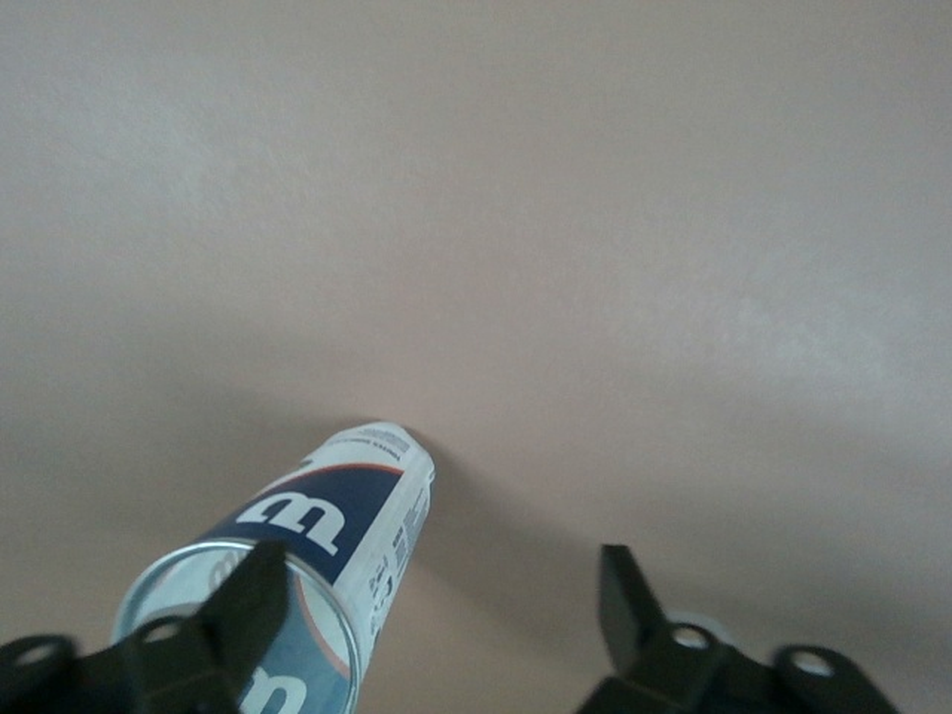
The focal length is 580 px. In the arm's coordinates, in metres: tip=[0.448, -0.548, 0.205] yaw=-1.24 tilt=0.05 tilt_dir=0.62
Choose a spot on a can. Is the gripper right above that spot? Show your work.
Can: pixel (335, 527)
Spot straight below the gripper: (470, 446)
Offset right in the image ≈ -0.041 m
Offset up in the image ≈ 0.004 m
Image right, in the arm's axes = (cos(yaw), sin(yaw)) = (cos(-1.24), sin(-1.24)) = (0.325, -0.946)
Image up, in the arm's axes = (-sin(yaw), cos(yaw)) = (0.946, 0.325)
Move = offset right × image right + offset up × image up = -0.041 × (0.325, -0.946) + 0.004 × (0.946, 0.325) = (-0.010, 0.040) m
Target = tip + move = (0.448, -0.548) + (-0.010, 0.040) = (0.438, -0.508) m
Length of the move = √((-0.010)² + 0.040²) = 0.041 m
Lined up (within 0.02 m)? 0.041 ≥ 0.02, so no
